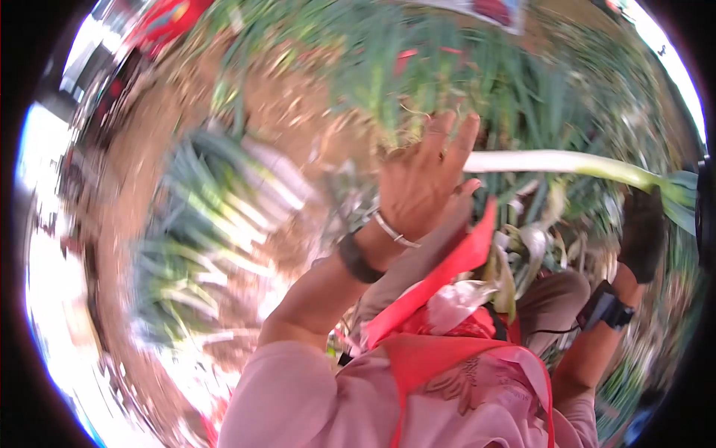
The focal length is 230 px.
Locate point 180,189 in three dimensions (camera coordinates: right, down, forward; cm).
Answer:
(-92.5, -13.6, 87.3)

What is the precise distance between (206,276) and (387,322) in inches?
35.81

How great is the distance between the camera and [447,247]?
39.3 cm

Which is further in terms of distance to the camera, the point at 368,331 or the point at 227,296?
the point at 227,296

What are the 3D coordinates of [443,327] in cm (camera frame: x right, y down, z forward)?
(12.5, 17.8, 32.3)

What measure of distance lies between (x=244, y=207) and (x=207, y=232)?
24.6cm

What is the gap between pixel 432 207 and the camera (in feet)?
0.747

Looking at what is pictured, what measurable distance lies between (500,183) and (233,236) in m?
1.054

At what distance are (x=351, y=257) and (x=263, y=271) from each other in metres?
0.720

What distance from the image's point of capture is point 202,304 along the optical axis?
2.659 ft

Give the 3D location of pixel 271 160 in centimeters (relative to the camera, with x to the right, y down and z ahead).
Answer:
(-42.5, -25.0, 96.2)

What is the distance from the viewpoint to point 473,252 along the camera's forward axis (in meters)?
0.356

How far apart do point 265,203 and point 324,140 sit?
13.97 inches

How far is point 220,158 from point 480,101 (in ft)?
3.975

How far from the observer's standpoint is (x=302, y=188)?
89.7cm

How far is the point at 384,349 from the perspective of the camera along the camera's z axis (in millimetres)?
253

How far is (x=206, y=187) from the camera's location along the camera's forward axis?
83.5cm

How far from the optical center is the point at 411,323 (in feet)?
1.153

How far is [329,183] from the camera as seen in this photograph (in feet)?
3.008
